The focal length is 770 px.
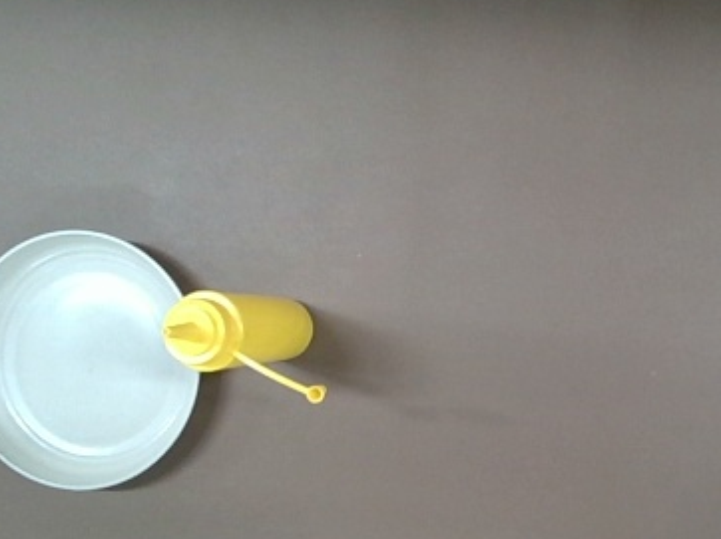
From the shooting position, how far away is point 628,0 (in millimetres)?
552

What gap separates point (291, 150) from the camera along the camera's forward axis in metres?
0.608

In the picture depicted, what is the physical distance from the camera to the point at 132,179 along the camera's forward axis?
2.100 ft

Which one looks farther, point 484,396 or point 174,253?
point 174,253

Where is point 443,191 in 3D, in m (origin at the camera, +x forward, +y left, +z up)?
(0.577, -0.062, 0.057)

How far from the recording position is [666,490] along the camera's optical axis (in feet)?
1.730

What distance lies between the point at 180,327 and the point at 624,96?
1.136ft

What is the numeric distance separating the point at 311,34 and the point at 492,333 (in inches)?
10.44

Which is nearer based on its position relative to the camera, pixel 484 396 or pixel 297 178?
pixel 484 396

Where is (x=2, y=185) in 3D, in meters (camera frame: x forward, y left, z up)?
(0.667, 0.283, 0.065)

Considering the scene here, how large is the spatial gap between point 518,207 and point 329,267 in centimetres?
15.0

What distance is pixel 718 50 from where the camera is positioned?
1.752 ft

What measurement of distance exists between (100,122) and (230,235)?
140mm

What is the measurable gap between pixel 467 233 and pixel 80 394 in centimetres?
32.8

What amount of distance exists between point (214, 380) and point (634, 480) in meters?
0.328

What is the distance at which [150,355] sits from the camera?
62.1cm

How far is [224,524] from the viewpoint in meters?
0.609

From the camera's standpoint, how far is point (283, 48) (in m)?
0.614

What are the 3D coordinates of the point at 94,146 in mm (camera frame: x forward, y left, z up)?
(650, 206, 96)

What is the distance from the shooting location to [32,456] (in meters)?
0.632

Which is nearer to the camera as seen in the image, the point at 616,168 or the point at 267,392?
the point at 616,168
